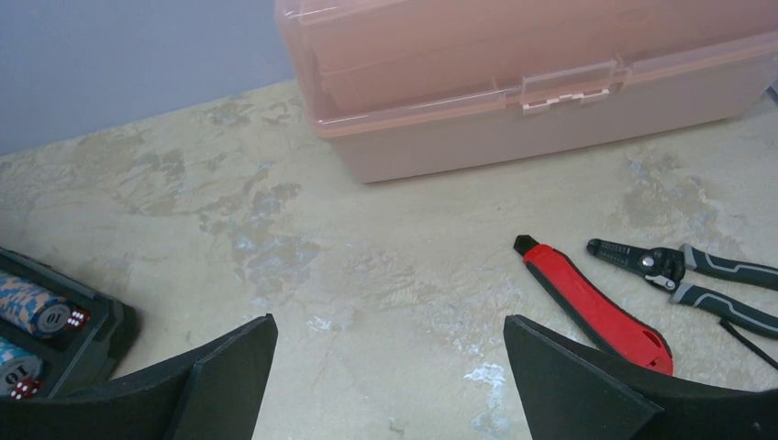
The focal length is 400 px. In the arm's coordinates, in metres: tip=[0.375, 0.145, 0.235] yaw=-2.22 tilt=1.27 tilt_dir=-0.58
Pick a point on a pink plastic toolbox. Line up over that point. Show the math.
Pink plastic toolbox: at (450, 84)
Going straight down, the gripper lands at: (446, 395)
Gap right in the picture ≈ 0.032 m
Gap up in the picture ≈ 0.219 m
Picture right, in the arm's axes = (cos(yaw), sin(yaw)) = (cos(-2.22), sin(-2.22)) = (-0.605, -0.797)
Picture up, in the arm's axes = (-sin(yaw), cos(yaw)) = (0.797, -0.605)
Move = gap right × picture right + gap up × picture up = 0.032 × (-0.605, -0.797) + 0.219 × (0.797, -0.605) = (0.155, -0.158) m
New position = tip + move = (0.375, 0.145) + (0.155, -0.158) = (0.530, -0.013) m
Length of the move = √(0.155² + (-0.158)²) = 0.221 m
Already lined up (within 0.02 m)? 0.221 ≥ 0.02, so no
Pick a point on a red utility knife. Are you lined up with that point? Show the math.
Red utility knife: at (625, 338)
Going straight down, the gripper lands at: (446, 395)
Gap right in the picture ≈ 0.144 m
Gap up in the picture ≈ 0.032 m
Picture right, in the arm's axes = (cos(yaw), sin(yaw)) = (cos(-2.22), sin(-2.22)) = (-0.605, -0.797)
Picture up, in the arm's axes = (-sin(yaw), cos(yaw)) = (0.797, -0.605)
Move = gap right × picture right + gap up × picture up = 0.144 × (-0.605, -0.797) + 0.032 × (0.797, -0.605) = (-0.062, -0.134) m
New position = tip + move = (0.375, 0.145) + (-0.062, -0.134) = (0.313, 0.011) m
Length of the move = √((-0.062)² + (-0.134)²) = 0.148 m
Lined up (within 0.02 m)? 0.148 ≥ 0.02, so no
